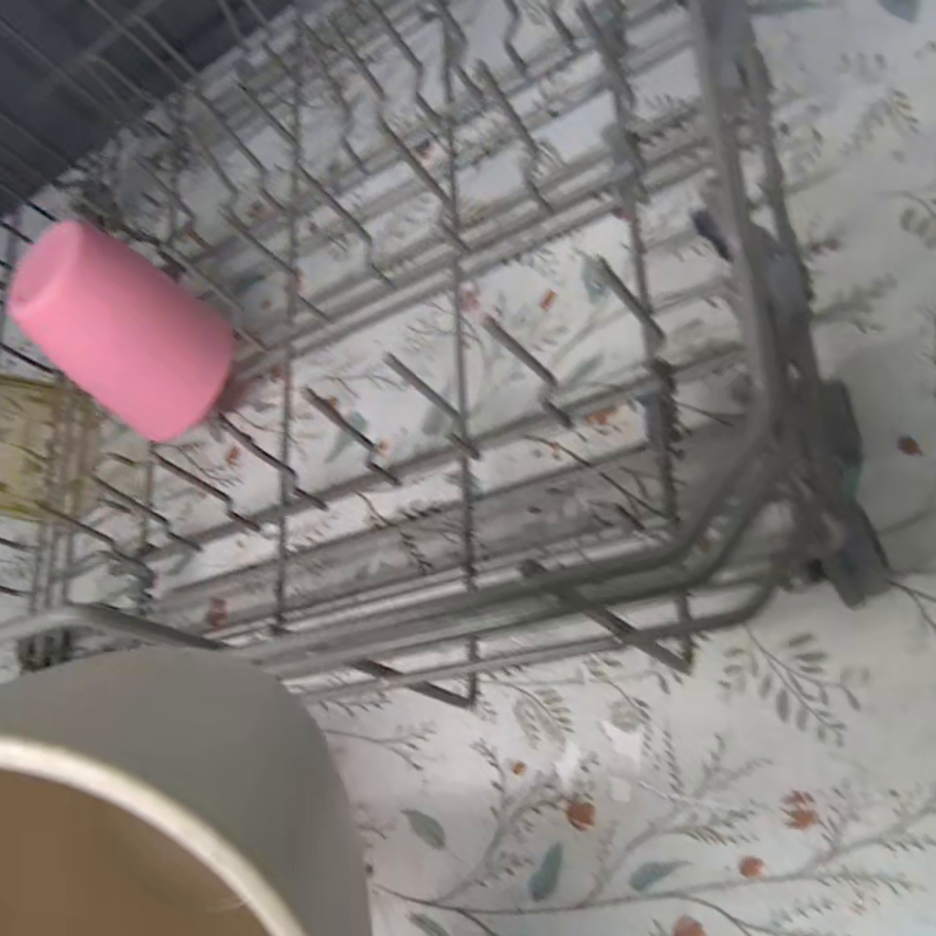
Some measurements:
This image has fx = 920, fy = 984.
Which is it in the photo: is the dish rack located at (420,110) to the left or to the right of the pink cup? -> Right.
Does the pink cup span more than 10 centimeters in width? True or false? -> False.
Which direction on screen, down or up, brings the pink cup to the dish rack located at (420,110)? -> Up.
